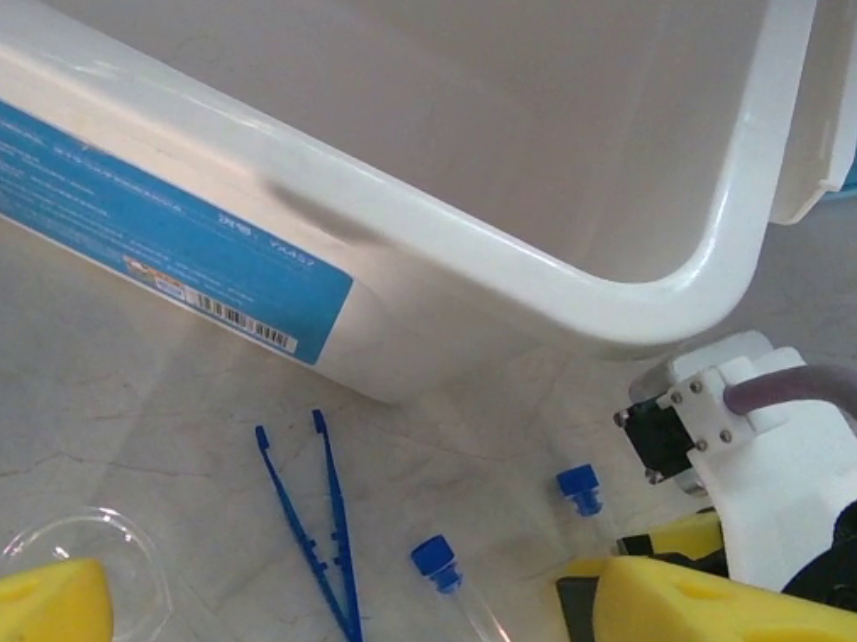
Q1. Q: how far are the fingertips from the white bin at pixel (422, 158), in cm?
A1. The straight-line distance between the gripper tips and the white bin at pixel (422, 158) is 27.2 centimetres.

